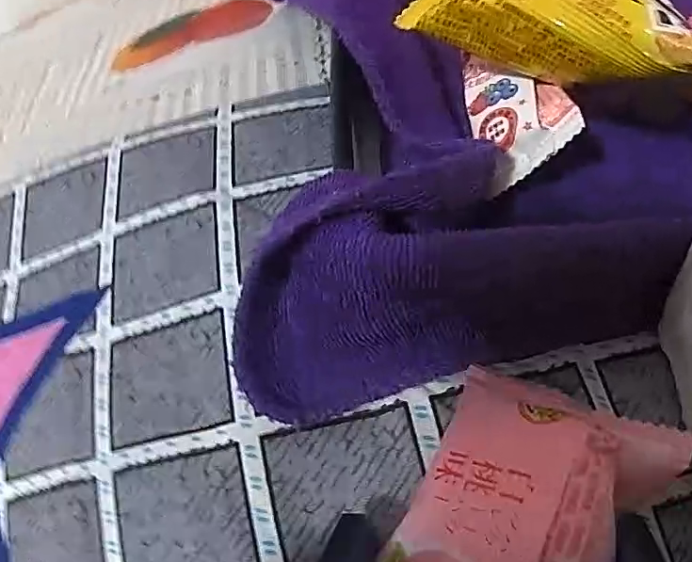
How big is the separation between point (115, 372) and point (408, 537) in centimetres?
9.4

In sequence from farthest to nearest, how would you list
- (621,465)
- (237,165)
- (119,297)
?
(237,165)
(119,297)
(621,465)

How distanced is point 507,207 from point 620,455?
7.2 centimetres

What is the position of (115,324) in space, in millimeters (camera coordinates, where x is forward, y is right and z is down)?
(163, -69, 10)

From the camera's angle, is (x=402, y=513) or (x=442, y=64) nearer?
(x=402, y=513)

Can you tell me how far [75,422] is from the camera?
148 mm

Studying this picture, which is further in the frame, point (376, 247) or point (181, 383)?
point (181, 383)

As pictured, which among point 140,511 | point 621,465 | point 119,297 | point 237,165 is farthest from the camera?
point 237,165

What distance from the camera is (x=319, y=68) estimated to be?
0.221 m

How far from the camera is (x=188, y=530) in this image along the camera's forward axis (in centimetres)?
12.6

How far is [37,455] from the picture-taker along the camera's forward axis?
14.5 centimetres

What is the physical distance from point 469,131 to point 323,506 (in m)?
0.113

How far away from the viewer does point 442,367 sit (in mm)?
133

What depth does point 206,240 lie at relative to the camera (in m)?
0.174

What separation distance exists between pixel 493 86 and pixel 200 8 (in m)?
0.194

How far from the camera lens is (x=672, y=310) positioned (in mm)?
119

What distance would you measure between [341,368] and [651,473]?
7.3cm

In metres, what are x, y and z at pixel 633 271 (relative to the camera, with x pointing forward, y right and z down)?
(0.115, 0.061, -0.003)

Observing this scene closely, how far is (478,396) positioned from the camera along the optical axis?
126 millimetres

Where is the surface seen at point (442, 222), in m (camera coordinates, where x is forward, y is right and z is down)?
(0.121, 0.020, -0.012)

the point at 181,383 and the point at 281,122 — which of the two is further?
the point at 281,122

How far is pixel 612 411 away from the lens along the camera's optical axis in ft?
0.403
